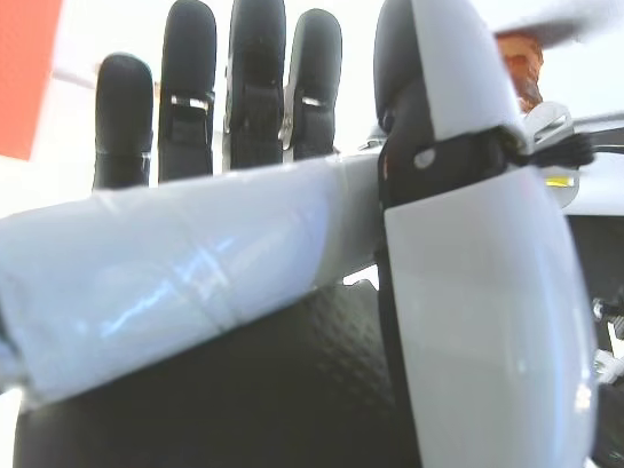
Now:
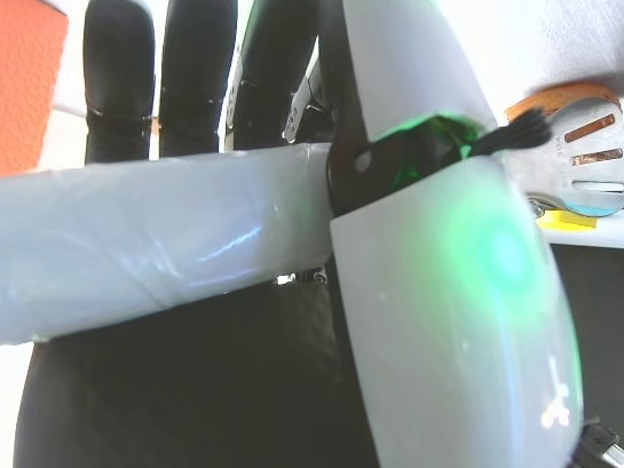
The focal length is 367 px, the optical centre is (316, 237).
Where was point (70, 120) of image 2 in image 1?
[69, 90]
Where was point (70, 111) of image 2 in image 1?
[69, 79]
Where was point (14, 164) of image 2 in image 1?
[27, 97]
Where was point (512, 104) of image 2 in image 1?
hidden
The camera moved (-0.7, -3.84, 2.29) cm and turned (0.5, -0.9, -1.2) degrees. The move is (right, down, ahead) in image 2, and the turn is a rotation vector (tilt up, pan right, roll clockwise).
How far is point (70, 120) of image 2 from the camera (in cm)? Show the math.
In image 1: (69, 90)
Lens distortion: too large to triangulate
Depth by eye ≈ 31.2 cm
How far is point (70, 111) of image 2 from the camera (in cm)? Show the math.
In image 1: (69, 79)
Lens distortion: too large to triangulate
Depth by eye ≈ 30.2 cm
